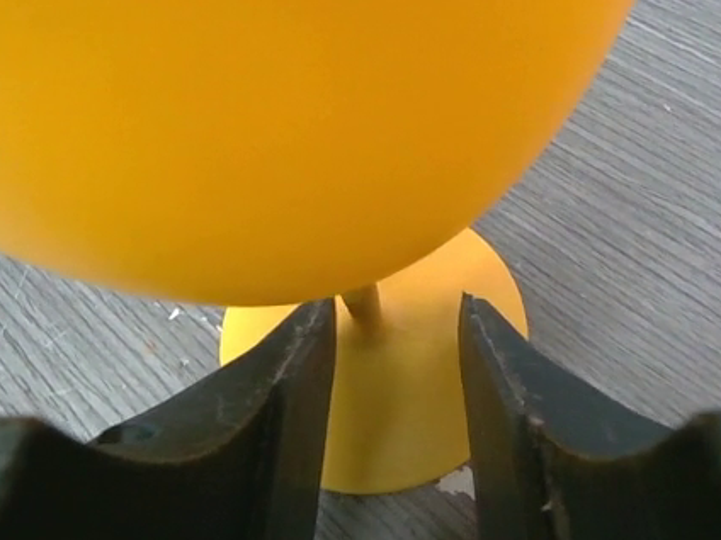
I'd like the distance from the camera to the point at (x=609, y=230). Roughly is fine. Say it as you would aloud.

seventeen centimetres

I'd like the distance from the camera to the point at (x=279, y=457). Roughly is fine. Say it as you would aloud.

nine centimetres

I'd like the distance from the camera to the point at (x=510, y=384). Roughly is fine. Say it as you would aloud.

nine centimetres

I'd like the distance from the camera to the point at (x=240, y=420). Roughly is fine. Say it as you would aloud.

eight centimetres

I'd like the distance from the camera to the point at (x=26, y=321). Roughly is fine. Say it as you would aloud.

eighteen centimetres

